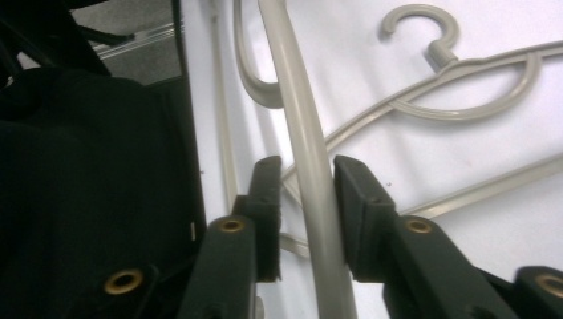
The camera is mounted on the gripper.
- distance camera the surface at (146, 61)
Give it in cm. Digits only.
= 130.6
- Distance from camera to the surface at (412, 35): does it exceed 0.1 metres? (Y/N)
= Y.
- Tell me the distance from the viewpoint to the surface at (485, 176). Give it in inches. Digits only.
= 7.8
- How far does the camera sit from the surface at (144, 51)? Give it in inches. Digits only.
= 52.6
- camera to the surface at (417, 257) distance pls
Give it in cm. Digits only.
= 6.0
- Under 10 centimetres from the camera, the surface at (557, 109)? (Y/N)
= N.
